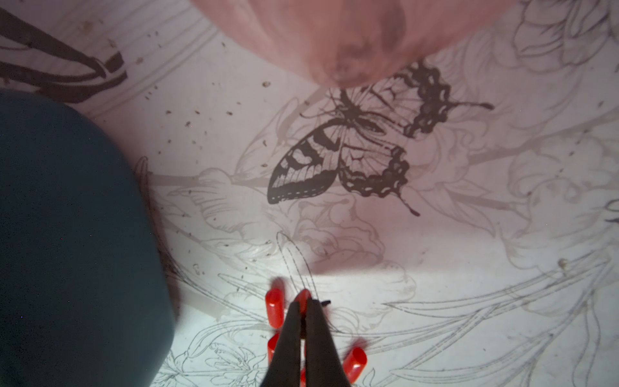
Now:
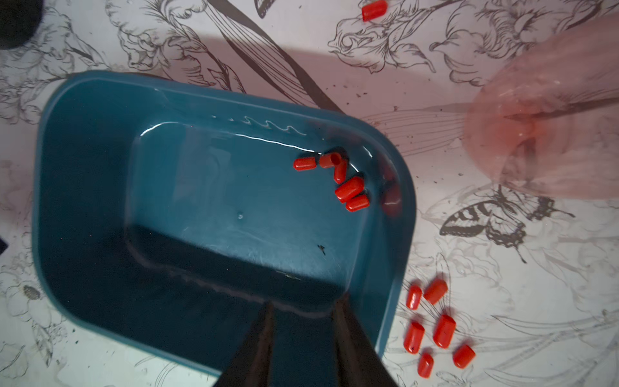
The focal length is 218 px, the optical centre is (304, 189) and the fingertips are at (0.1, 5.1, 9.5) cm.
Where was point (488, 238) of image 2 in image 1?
[347, 189]
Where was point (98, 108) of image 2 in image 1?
out of view
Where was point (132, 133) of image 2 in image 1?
out of view
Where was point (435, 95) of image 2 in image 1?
out of view
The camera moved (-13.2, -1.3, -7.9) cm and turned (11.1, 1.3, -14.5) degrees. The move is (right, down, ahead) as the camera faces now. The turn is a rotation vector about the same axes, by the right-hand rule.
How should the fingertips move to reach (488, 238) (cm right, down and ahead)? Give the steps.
Same point in image 1: (347, 189)
Lens distortion: small
With the camera's turn undone = (347, 189) rotated by (-11.1, -1.3, 14.5) degrees = (336, 242)
Disparity in x = 336 - 488 = -152 px
Pixels from centre = 336 - 304 = 32 px
Depth = (focal length * move right - pixels from centre * move ahead) / disparity = (218 * (-13.2) - 32 * (-7.9)) / (-152) = (-2877.6 - (-252.8)) / (-152) = -2624.8 / (-152) = 17.3 cm
Right of the camera ~ 14.7 cm
Down from the camera ~ 3.6 cm
Offset = (right, down, depth) - fingertips = (14.7, 3.6, 17.3) - (0.1, 5.1, 9.5) = (14.6, -1.5, 7.8) cm
Is that point where the fingertips would close? no
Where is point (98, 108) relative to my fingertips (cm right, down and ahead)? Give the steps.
Same point in image 1: out of view, so can't triangulate
Depth ~ 15.7 cm
Right of the camera ~ -14.9 cm
Down from the camera ~ -5.4 cm
Offset = (right, down, depth) - fingertips = (-14.9, -5.4, 15.7) - (0.1, 5.1, 9.5) = (-15.0, -10.5, 6.2) cm
Is that point where the fingertips would close? no
